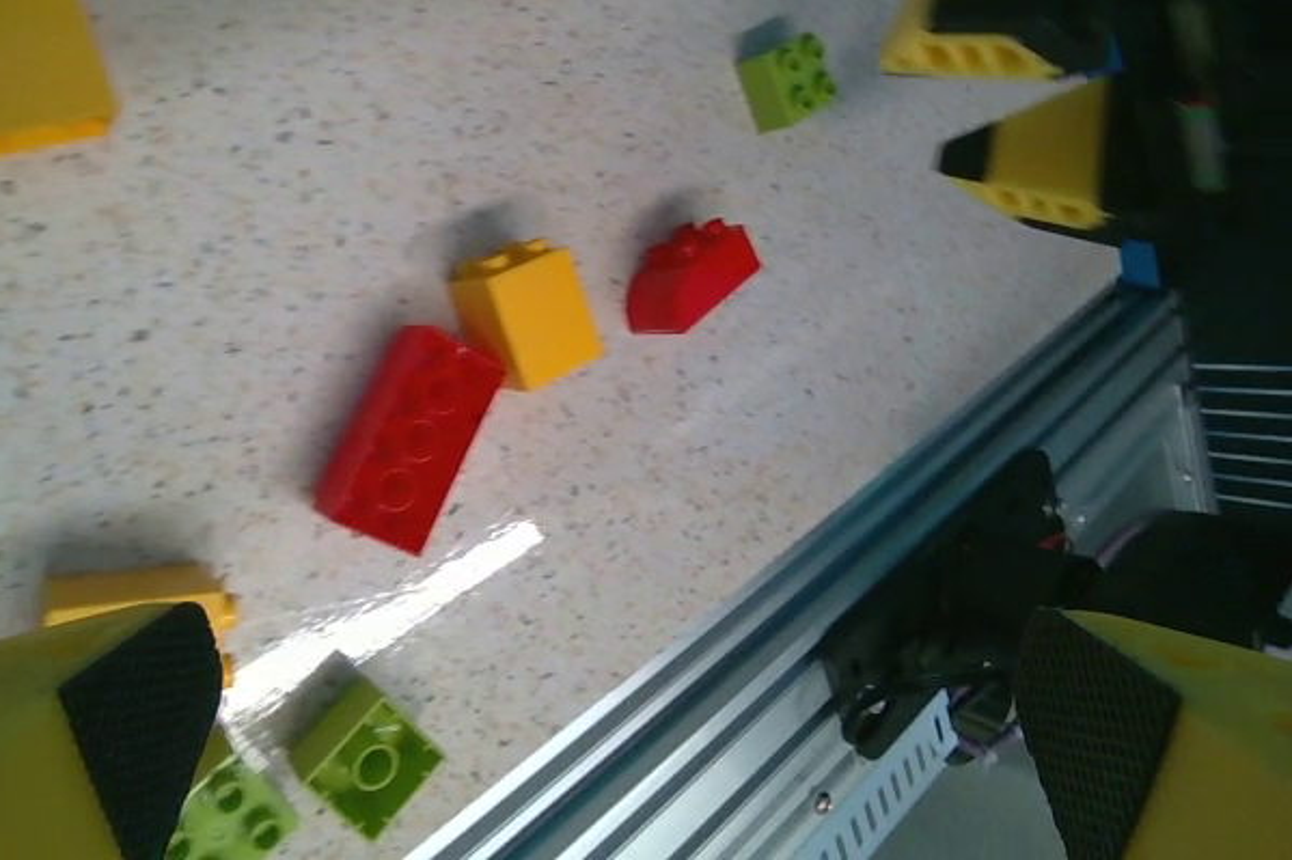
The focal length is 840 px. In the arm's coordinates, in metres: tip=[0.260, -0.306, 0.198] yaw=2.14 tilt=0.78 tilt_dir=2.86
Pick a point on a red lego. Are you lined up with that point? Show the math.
Red lego: pixel (400, 455)
Where the gripper would land if lowered straight down: (240, 464)
Gap right in the picture ≈ 0.040 m
Gap up in the picture ≈ 0.002 m
Picture right, in the arm's axes = (cos(yaw), sin(yaw)) = (cos(2.14), sin(2.14)) = (-0.539, 0.842)
Picture up, in the arm's axes = (-sin(yaw), cos(yaw)) = (-0.842, -0.539)
Move = gap right × picture right + gap up × picture up = 0.040 × (-0.539, 0.842) + 0.002 × (-0.842, -0.539) = (-0.023, 0.033) m
Goal = tip + move = (0.260, -0.306) + (-0.023, 0.033) = (0.237, -0.273) m
Distance to move = √((-0.023)² + 0.033²) = 0.040 m
Lined up (within 0.02 m)? 0.040 ≥ 0.02, so no
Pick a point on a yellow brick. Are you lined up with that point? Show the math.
Yellow brick: pixel (520, 300)
Where the gripper would land if lowered straight down: (240, 464)
Gap right in the picture ≈ 0.075 m
Gap up in the picture ≈ 0.048 m
Picture right, in the arm's axes = (cos(yaw), sin(yaw)) = (cos(2.14), sin(2.14)) = (-0.539, 0.842)
Picture up, in the arm's axes = (-sin(yaw), cos(yaw)) = (-0.842, -0.539)
Move = gap right × picture right + gap up × picture up = 0.075 × (-0.539, 0.842) + 0.048 × (-0.842, -0.539) = (-0.081, 0.037) m
Goal = tip + move = (0.260, -0.306) + (-0.081, 0.037) = (0.179, -0.269) m
Distance to move = √((-0.081)² + 0.037²) = 0.089 m
Lined up (within 0.02 m)? 0.089 ≥ 0.02, so no
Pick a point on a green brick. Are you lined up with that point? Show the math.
Green brick: pixel (788, 85)
Where the gripper would land if lowered straight down: (240, 464)
Gap right in the picture ≈ 0.206 m
Gap up in the picture ≈ 0.142 m
Picture right, in the arm's axes = (cos(yaw), sin(yaw)) = (cos(2.14), sin(2.14)) = (-0.539, 0.842)
Picture up, in the arm's axes = (-sin(yaw), cos(yaw)) = (-0.842, -0.539)
Move = gap right × picture right + gap up × picture up = 0.206 × (-0.539, 0.842) + 0.142 × (-0.842, -0.539) = (-0.231, 0.097) m
Goal = tip + move = (0.260, -0.306) + (-0.231, 0.097) = (0.029, -0.209) m
Distance to move = √((-0.231)² + 0.097²) = 0.251 m
Lined up (within 0.02 m)? 0.251 ≥ 0.02, so no
